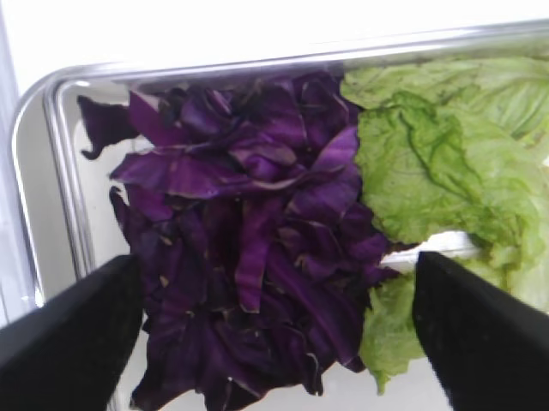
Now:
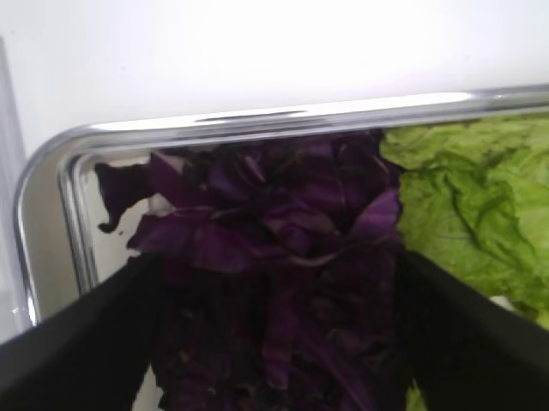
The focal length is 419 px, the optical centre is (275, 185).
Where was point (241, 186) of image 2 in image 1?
[210, 120]
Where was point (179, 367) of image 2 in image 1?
[160, 291]
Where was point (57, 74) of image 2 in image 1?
[48, 26]
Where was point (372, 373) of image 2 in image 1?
[337, 299]
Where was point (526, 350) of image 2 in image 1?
on the gripper
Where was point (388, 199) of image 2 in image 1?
[347, 135]
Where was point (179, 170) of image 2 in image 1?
[155, 107]
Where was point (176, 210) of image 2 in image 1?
[155, 148]
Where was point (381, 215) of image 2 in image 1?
[341, 150]
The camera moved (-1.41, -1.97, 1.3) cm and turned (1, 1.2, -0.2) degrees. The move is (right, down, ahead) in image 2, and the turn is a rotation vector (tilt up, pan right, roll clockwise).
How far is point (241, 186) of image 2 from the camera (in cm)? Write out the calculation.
Match in image 1: (210, 120)
Lens distortion: small
With the camera's turn undone = (210, 120) rotated by (-1, -1.2, 0.2) degrees = (201, 127)
Shift in y = 127 - 186 = -59 px
Pixels from centre = 127 - 185 = -58 px
Depth = (focal length * move down - pixels from centre * move ahead) / shift = (419 * (-1.97) - (-58) * 1.3) / (-59) = (-825.43 - (-75.4)) / (-59) = -750.03 / (-59) = 12.7 cm
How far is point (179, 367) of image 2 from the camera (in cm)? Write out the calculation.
Match in image 1: (160, 291)
Lens distortion: small
With the camera's turn undone = (160, 291) rotated by (-1, -1.2, 0.2) degrees = (150, 299)
Shift in y = 299 - 367 = -68 px
Pixels from centre = 299 - 185 = 114 px
Depth = (focal length * move down - pixels from centre * move ahead) / shift = (419 * (-1.97) - 114 * 1.3) / (-68) = (-825.43 - 148.2) / (-68) = -973.63 / (-68) = 14.3 cm
